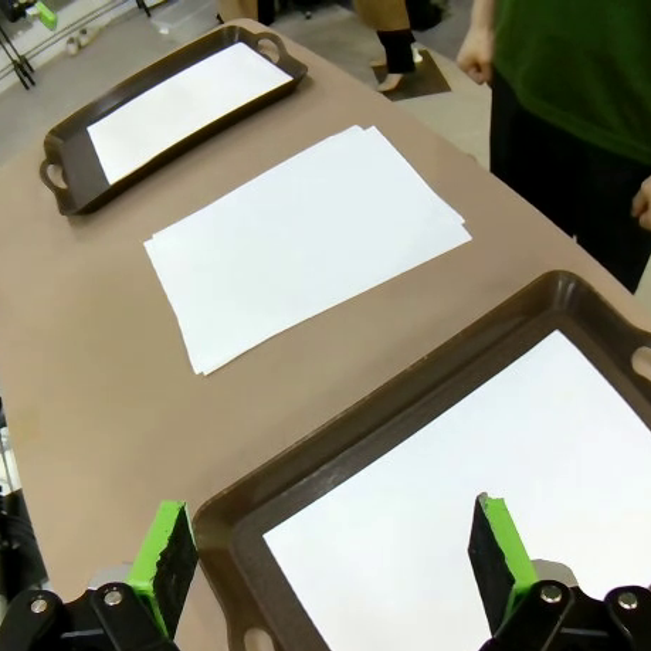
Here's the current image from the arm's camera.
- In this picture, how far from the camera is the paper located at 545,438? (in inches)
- 14 inches.
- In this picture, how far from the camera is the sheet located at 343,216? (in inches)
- 21 inches.
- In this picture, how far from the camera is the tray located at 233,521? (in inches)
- 15 inches.
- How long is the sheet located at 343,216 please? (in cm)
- 30 centimetres.
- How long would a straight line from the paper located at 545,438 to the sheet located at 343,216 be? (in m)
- 0.30 metres.
